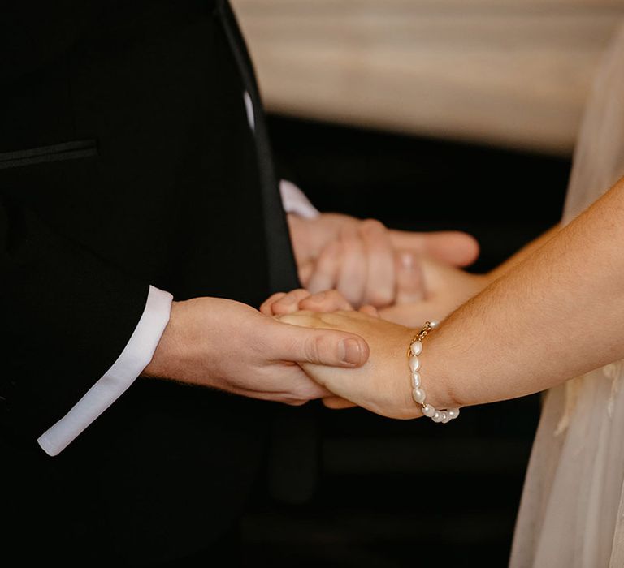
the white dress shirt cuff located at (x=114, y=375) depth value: 28.6 inches
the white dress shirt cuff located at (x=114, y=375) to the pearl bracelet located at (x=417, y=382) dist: 7.5 inches
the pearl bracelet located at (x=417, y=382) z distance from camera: 28.7 inches
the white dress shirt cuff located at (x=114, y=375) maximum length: 5.0 inches
